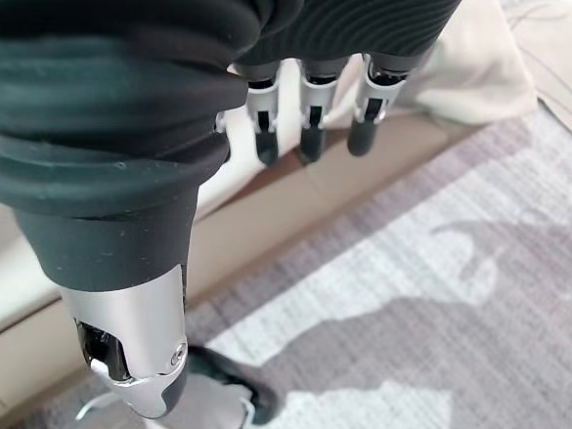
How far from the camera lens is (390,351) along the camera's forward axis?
537mm

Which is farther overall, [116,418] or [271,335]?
[271,335]

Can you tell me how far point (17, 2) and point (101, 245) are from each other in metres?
0.039

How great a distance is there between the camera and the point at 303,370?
513mm

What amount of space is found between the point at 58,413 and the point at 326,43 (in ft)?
1.925

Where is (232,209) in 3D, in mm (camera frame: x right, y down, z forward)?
(-69, -6, 390)

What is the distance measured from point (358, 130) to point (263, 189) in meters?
0.241

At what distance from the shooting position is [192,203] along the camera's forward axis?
0.217 feet

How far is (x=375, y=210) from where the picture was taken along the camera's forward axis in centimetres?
64.3

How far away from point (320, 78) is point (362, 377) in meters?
0.510

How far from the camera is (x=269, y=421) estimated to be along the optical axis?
48.0 cm

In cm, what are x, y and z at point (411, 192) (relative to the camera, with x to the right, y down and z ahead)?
(25.8, -4.5, 66.6)

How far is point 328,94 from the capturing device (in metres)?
0.164

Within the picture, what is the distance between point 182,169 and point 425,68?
447 millimetres

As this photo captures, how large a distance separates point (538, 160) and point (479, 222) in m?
0.220

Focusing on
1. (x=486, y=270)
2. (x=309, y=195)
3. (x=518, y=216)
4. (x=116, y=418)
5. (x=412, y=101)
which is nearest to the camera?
(x=116, y=418)

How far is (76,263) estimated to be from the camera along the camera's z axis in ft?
0.195

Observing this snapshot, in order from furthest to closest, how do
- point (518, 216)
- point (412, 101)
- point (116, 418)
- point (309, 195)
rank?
point (518, 216), point (412, 101), point (309, 195), point (116, 418)

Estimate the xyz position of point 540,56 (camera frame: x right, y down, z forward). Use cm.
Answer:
(65.0, -40.4, 86.2)

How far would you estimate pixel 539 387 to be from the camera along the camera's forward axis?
0.530 metres

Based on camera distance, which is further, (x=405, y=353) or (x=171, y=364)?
(x=405, y=353)

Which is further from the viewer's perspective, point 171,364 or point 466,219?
point 466,219

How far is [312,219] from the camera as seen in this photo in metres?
0.422
